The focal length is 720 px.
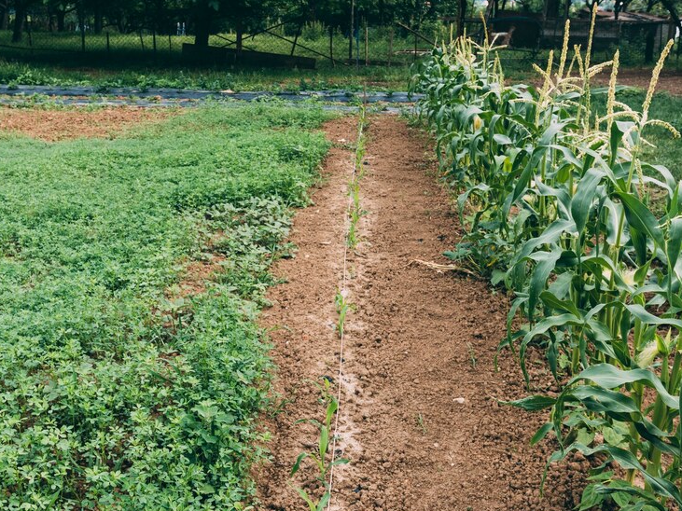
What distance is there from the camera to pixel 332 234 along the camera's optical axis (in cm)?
586

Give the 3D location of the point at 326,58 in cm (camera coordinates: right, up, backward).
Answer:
(-42, 539, -1981)

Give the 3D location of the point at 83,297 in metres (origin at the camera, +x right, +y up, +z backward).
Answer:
(-1.48, -0.24, -4.08)

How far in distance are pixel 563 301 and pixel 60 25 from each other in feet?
112

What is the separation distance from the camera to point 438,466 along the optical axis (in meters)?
3.20

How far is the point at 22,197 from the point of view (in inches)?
239

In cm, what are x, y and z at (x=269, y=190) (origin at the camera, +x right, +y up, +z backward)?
(-65, 58, -648)

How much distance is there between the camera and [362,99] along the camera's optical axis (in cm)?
1331

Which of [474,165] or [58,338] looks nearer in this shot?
[58,338]

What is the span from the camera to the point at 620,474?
3062 mm

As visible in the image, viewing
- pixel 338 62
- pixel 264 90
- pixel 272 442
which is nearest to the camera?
pixel 272 442

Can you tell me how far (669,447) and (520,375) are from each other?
1512 millimetres

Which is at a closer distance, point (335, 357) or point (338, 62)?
point (335, 357)

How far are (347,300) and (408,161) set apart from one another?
13.0 ft

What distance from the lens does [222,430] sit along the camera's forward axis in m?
2.98

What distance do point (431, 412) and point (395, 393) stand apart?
0.79 feet

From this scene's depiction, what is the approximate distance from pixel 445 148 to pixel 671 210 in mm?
5551

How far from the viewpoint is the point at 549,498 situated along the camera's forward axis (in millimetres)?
2968

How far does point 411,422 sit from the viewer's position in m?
3.52

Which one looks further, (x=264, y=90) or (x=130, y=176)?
(x=264, y=90)

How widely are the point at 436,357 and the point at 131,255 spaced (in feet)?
7.17

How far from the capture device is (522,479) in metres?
3.08

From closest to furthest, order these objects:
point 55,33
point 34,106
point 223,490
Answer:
1. point 223,490
2. point 34,106
3. point 55,33
